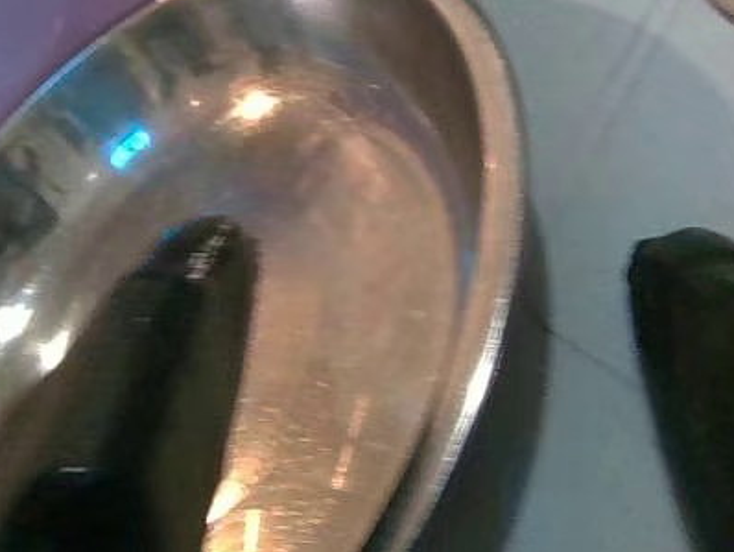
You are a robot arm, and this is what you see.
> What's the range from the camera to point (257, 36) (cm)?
around 16.2 cm
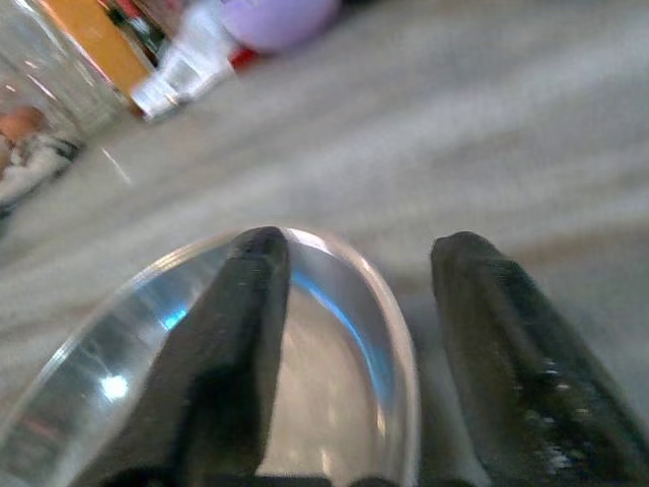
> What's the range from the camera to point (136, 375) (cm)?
around 18.6 cm
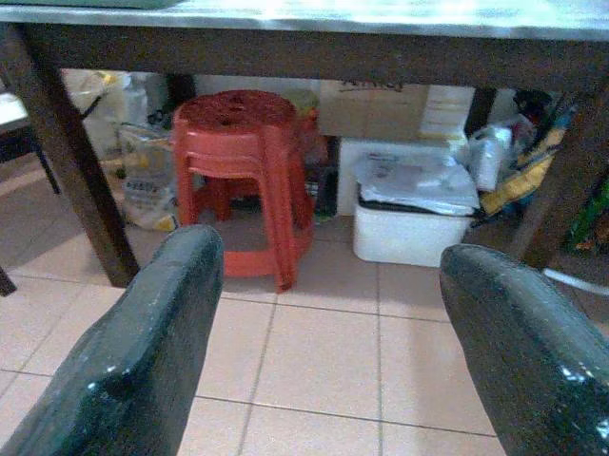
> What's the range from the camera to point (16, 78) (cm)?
around 71.5 cm
